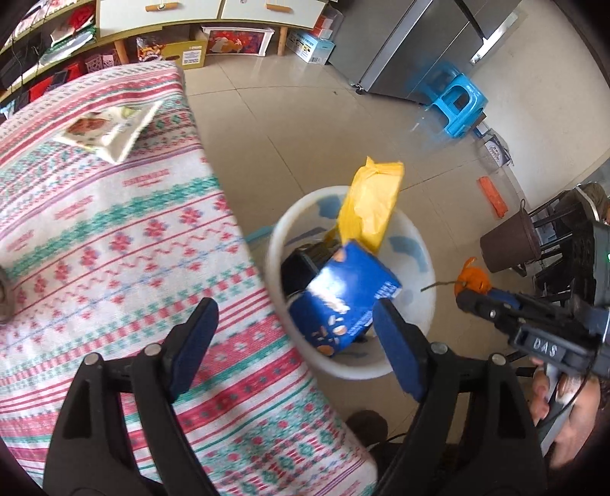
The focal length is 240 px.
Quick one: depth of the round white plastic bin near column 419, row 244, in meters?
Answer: Estimated at 0.237 meters.
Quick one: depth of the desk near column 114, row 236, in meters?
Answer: Estimated at 0.128 meters.
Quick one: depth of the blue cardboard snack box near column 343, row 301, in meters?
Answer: Estimated at 0.175 meters.
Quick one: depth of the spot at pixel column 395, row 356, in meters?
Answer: Estimated at 0.078 meters.
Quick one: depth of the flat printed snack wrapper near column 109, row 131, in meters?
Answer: Estimated at 0.135 meters.
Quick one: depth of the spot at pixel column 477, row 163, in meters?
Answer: Estimated at 1.389 meters.
